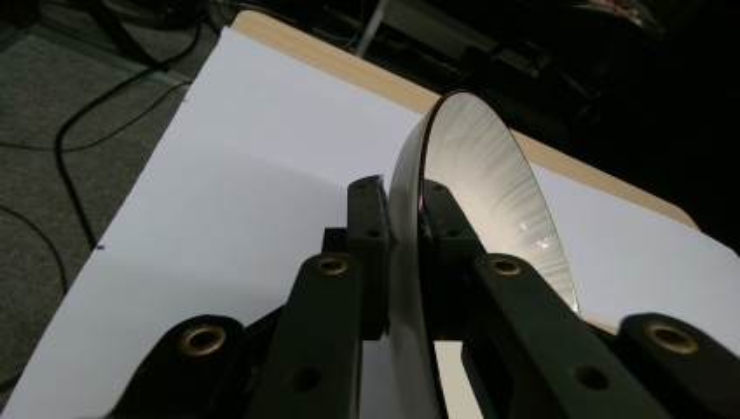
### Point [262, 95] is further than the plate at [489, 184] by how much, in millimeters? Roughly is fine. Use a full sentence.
Taking the plate at [489, 184] as the reference, point [262, 95] is farther away by 112 mm.

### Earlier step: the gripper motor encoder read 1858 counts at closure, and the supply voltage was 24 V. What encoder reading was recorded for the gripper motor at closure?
The gripper motor encoder read 1858 counts at closure.

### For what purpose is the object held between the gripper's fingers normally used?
Serving or holding food

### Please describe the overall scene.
A black gripper with brass-coloured fittings grasps a pale dish with a dark rim over a table covered in white sheeting. The light wooden edge of the table is visible beyond it. Dark cables lie across the grey floor to the left, and the background is dimly lit.

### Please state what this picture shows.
A black robotic gripper is holding a white, dark-rimmed dish upright above a white surface.

